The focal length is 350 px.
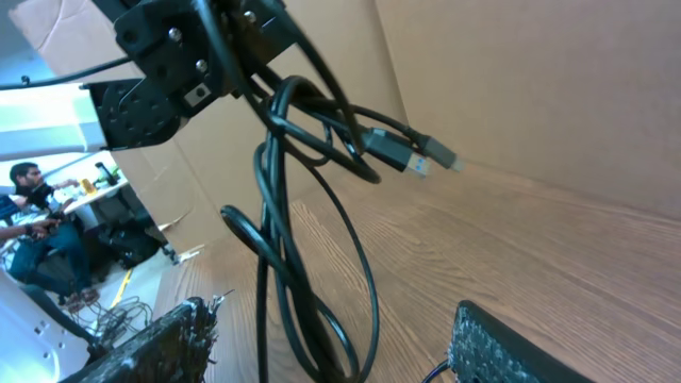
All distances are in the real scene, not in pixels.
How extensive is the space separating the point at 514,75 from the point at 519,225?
0.845ft

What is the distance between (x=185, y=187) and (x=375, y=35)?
0.670 meters

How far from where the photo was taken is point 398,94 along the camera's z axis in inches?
40.96

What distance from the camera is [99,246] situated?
3.353 m

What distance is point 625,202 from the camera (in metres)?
0.514

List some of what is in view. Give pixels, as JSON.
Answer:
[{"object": "cables", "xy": [283, 222]}]

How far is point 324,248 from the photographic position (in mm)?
733

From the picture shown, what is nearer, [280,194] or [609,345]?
[280,194]

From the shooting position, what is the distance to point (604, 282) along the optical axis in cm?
42.2

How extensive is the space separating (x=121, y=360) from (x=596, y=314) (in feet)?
1.591

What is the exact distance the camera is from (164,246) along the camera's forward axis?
3383 millimetres

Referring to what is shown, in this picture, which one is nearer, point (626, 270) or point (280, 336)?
point (626, 270)

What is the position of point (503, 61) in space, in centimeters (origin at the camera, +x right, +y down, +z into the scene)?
(29.0, -22.5, 59.9)

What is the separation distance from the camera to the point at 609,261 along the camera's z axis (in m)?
0.445

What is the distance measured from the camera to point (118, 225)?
3247 millimetres

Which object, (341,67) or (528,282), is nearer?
(528,282)

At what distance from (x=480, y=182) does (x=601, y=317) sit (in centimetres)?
37.7

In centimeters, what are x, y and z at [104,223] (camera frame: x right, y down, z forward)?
(-219.2, 32.0, 322.7)
